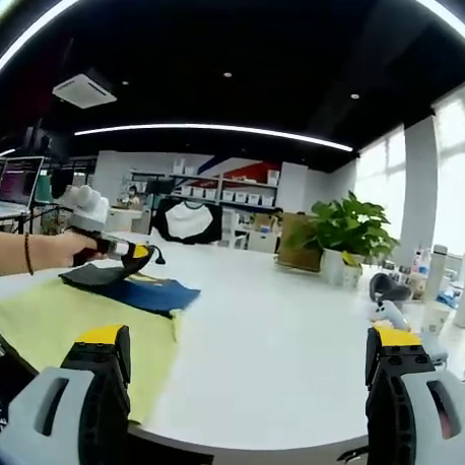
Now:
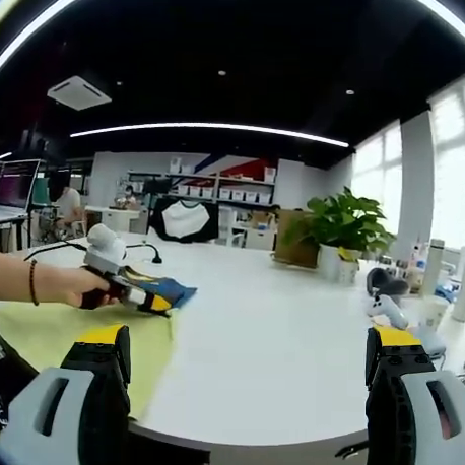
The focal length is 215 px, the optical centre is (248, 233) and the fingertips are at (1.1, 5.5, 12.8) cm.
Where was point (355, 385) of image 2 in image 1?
[357, 390]
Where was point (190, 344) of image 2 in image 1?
[193, 346]
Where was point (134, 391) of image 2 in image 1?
[135, 393]
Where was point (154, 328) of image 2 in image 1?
[157, 329]
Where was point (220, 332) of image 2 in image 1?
[224, 335]
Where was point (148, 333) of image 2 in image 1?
[151, 334]
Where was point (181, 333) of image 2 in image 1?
[184, 335]
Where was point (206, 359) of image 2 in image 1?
[210, 362]
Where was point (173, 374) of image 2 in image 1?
[176, 376]
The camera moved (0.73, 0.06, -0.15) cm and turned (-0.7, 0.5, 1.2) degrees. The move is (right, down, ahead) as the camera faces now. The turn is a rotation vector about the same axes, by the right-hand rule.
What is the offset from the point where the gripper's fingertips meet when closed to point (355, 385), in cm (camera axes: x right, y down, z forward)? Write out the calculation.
Same point in image 1: (357, 390)
Lens distortion: too large to triangulate
Estimated depth ≈ 21.1 cm
Right of the camera ≈ 14.8 cm
Down from the camera ≈ 20.9 cm
From the fingertips = (right, down, depth) - fingertips = (14.8, 20.9, 21.1) - (1.1, 5.5, 12.8) = (13.7, 15.4, 8.3) cm
Between the fingers? no
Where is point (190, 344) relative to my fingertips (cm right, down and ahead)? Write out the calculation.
Same point in image 1: (193, 346)
Lens distortion: too large to triangulate
Estimated depth ≈ 28.9 cm
Right of the camera ≈ -8.8 cm
Down from the camera ≈ 17.1 cm
From the fingertips = (right, down, depth) - fingertips = (-8.8, 17.1, 28.9) - (1.1, 5.5, 12.8) = (-9.9, 11.6, 16.1) cm
Between the fingers? no
